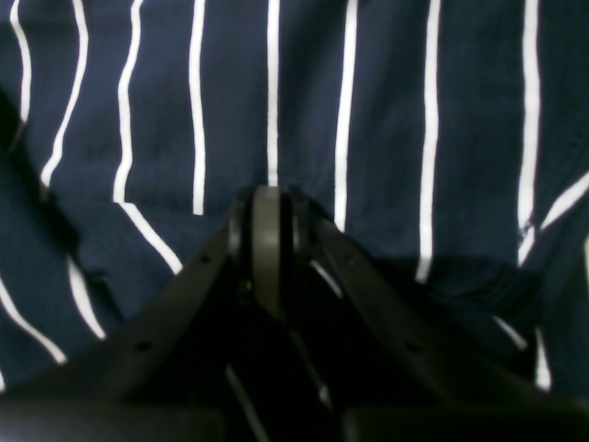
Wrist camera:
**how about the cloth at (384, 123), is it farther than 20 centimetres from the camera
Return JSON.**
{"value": false}

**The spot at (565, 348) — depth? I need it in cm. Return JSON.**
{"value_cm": 10.0}

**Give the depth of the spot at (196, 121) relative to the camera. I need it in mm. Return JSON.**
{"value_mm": 113}

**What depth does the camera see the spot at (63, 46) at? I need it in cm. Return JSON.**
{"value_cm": 12.4}

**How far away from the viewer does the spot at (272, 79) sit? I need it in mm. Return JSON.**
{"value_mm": 107}

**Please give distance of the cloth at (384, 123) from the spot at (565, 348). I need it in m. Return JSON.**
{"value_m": 0.083}

